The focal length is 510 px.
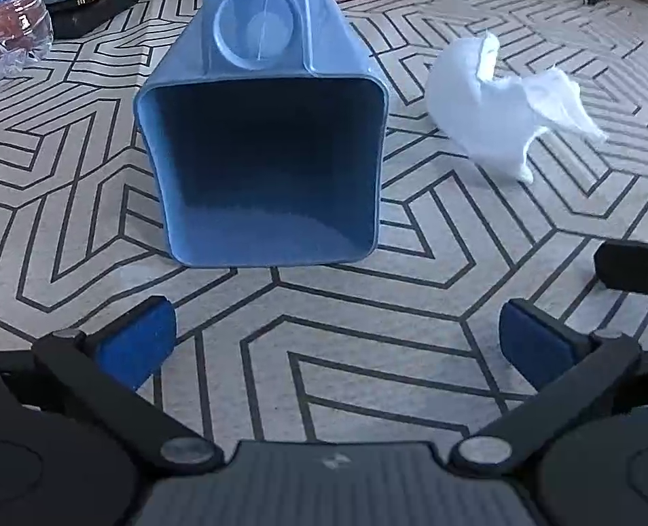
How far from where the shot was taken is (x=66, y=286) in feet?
0.556

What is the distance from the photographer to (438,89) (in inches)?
7.75

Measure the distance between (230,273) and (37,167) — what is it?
122 millimetres

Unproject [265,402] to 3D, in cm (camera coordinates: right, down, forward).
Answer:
(-1.7, 4.1, 14.4)

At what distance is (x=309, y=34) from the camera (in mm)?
123

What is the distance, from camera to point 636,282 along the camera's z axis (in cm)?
15.1

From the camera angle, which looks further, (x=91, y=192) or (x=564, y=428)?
(x=91, y=192)

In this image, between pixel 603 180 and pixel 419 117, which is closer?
pixel 603 180

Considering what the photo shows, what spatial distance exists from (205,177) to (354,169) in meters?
0.059

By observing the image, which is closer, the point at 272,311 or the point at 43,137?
the point at 272,311

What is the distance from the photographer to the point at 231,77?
4.91 inches

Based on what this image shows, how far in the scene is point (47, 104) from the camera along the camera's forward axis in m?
0.255

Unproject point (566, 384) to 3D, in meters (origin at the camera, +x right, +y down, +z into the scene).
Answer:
(0.040, 0.022, 0.077)

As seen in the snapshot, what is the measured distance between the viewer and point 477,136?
197 mm

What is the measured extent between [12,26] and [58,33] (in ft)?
0.183

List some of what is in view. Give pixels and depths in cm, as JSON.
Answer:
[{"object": "tabletop", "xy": [395, 309], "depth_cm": 16.8}]

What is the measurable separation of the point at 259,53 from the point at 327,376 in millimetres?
94

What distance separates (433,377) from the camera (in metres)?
0.150
